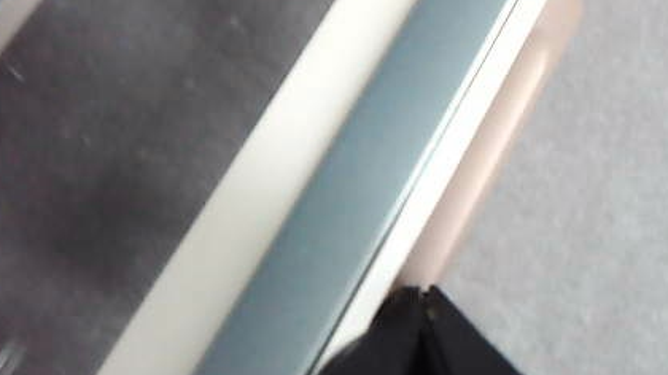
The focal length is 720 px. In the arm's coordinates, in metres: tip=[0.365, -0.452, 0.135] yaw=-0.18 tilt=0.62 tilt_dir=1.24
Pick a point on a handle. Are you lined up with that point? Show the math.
Handle: at (514, 124)
Where the gripper would land, going straight down: (388, 344)
Error right in the picture ≈ 0.020 m
Error up in the picture ≈ 0.042 m
Picture right, in the arm's axes = (cos(yaw), sin(yaw)) = (cos(-0.18), sin(-0.18)) = (0.984, -0.179)
Picture up, in the arm's axes = (-sin(yaw), cos(yaw)) = (0.179, 0.984)
Move = error right × picture right + error up × picture up = 0.020 × (0.984, -0.179) + 0.042 × (0.179, 0.984) = (0.027, 0.038) m
Target = tip + move = (0.365, -0.452) + (0.027, 0.038) = (0.392, -0.414) m
Distance to move = √(0.027² + 0.038²) = 0.047 m
Lined up (within 0.02 m)? 0.047 ≥ 0.02, so no
